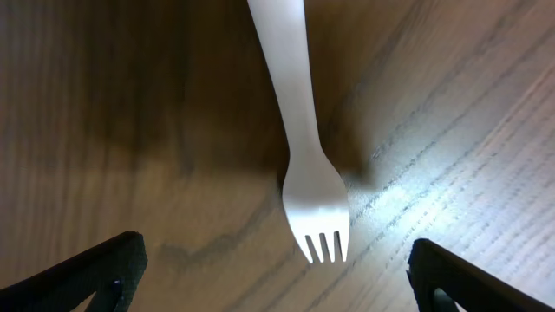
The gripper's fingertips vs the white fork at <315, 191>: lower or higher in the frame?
lower
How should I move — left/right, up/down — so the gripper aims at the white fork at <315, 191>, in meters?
0.016 to the right / 0.012 up
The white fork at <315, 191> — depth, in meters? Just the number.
0.111
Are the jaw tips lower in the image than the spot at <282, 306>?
no
